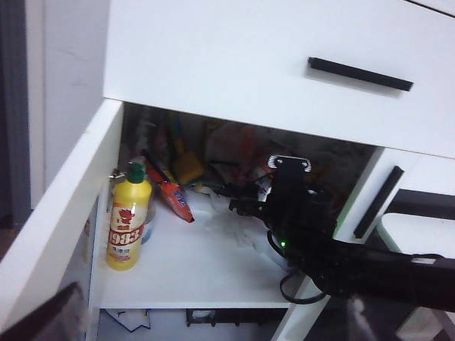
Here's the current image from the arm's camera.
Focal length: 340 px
To center the gripper on the drawer handle @ [317, 64], go left or right? Answer: right
What's the along-axis gap between the gripper tips and the drawer handle @ [317, 64]? Answer: 34.6 cm
